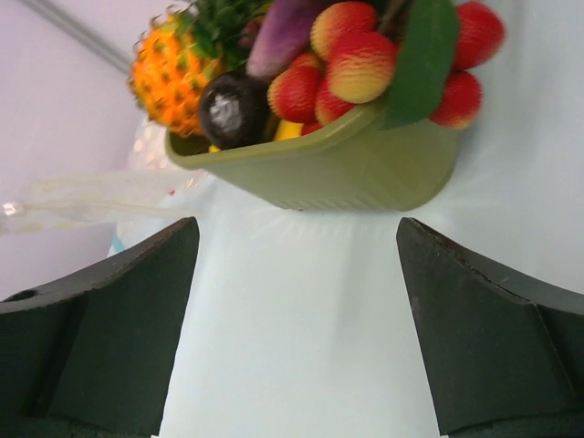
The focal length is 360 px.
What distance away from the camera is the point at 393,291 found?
350mm

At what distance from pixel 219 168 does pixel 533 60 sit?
0.346m

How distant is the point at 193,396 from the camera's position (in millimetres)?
449

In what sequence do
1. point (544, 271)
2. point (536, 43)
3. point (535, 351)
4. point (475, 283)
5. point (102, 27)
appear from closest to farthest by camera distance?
point (535, 351) → point (475, 283) → point (544, 271) → point (536, 43) → point (102, 27)

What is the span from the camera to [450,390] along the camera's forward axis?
10.4 cm

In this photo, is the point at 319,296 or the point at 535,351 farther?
the point at 319,296

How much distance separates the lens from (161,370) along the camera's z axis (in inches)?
4.58

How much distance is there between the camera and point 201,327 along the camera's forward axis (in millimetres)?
501

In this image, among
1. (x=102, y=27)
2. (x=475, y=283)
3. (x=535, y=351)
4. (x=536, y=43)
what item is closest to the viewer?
(x=535, y=351)

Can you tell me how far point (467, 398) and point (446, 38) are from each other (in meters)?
0.189

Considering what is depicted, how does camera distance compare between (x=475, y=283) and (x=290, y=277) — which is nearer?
(x=475, y=283)

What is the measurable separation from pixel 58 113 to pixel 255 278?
64.1 centimetres

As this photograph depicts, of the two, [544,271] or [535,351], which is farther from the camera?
[544,271]

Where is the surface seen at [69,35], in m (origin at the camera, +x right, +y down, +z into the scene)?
(-0.449, -0.370, 0.700)

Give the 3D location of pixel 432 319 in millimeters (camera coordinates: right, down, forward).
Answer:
(44, 32, 115)

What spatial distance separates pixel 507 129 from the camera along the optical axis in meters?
0.356

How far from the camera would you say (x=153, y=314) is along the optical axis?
0.110m

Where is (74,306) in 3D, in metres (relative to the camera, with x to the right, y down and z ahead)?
(-0.046, 0.018, 0.074)

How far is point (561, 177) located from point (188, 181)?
2.013 ft

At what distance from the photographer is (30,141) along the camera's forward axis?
731 mm

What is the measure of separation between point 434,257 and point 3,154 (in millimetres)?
860

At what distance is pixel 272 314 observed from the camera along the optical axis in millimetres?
432
